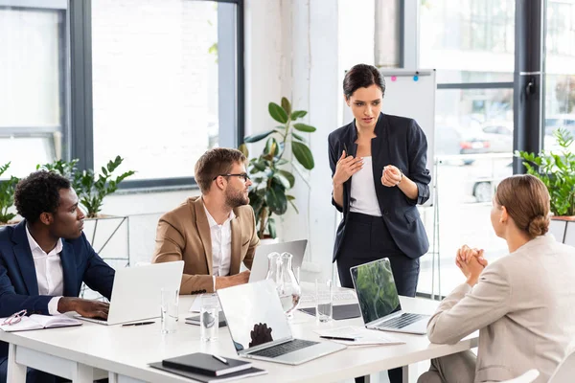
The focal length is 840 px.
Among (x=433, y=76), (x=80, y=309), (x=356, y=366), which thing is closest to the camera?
(x=356, y=366)

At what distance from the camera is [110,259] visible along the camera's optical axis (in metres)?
5.75

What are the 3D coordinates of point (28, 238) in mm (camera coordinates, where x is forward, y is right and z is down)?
(3174, -975, 178)

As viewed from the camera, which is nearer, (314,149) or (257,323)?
(257,323)

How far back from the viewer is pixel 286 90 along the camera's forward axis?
677 centimetres

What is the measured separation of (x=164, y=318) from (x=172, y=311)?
3cm

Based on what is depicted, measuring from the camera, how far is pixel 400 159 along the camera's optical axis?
3.72 m

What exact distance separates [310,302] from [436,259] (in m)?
3.23

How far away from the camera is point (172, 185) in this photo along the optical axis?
253 inches

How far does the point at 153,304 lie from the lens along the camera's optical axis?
2945 millimetres

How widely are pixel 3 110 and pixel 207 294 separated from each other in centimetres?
292

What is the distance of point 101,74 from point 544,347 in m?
4.32

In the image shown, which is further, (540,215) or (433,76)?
(433,76)

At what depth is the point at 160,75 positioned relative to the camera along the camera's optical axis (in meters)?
6.38

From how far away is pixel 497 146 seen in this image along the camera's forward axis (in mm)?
6180

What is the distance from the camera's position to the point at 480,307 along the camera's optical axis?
253 centimetres

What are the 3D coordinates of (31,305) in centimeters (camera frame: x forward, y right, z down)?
(295, -90, 40)

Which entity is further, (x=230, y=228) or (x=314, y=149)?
(x=314, y=149)

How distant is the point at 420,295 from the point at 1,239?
12.6 ft

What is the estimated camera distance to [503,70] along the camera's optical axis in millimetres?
6055

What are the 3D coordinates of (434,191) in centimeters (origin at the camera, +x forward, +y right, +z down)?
(589, 103, 0)

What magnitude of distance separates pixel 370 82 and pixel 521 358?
4.96 ft

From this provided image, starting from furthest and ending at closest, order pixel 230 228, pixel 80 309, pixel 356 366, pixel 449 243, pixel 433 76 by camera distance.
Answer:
pixel 449 243 > pixel 433 76 > pixel 230 228 > pixel 80 309 > pixel 356 366
